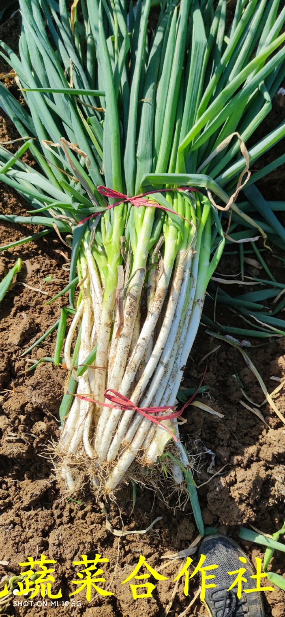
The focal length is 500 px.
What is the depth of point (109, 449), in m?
0.76
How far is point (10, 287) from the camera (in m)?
0.94
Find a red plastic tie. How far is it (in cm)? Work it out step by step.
Pixel: (143, 411)
Edges: (74, 395), (184, 409)
Apparent size = √((184 - 74)² + (409 - 395)²) = 111 px
Physical size ≈ 16.5 cm
Distance = focal length × physical size / apparent size = 500 × 16.5 / 111 = 74.3 cm
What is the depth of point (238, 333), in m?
0.93
